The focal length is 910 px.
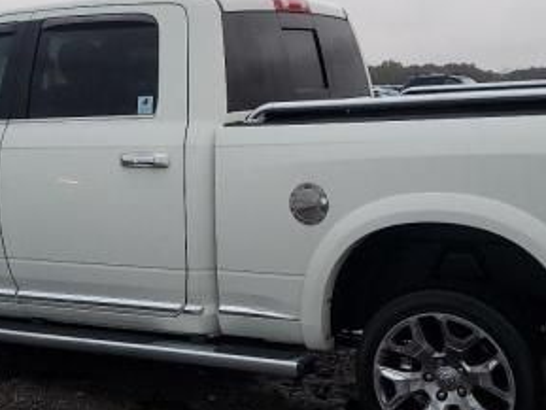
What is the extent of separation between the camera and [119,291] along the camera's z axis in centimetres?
454

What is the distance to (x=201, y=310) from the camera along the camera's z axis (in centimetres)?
435

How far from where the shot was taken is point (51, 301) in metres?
4.77

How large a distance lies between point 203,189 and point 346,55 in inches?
65.8

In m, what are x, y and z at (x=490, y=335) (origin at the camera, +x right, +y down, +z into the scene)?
(0.90, 0.54, 3.79)

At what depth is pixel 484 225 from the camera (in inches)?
145

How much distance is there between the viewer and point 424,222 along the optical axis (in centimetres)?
380

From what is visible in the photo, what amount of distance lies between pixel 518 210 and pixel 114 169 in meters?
1.92

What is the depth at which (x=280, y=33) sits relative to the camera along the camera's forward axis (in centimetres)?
487

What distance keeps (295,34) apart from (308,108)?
3.61 feet

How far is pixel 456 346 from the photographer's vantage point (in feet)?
12.8

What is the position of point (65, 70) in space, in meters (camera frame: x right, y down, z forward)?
(-1.08, -0.70, 4.75)

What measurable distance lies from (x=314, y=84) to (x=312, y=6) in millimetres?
473

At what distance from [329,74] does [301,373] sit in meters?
1.92

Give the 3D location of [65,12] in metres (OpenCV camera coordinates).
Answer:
(-1.09, -1.01, 4.80)

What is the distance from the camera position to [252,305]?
4.26 metres

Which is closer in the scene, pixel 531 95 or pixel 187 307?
pixel 531 95

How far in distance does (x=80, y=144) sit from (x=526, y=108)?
2.15 meters

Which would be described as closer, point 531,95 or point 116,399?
point 531,95

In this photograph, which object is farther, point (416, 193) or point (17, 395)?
point (17, 395)

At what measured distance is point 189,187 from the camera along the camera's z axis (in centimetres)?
424
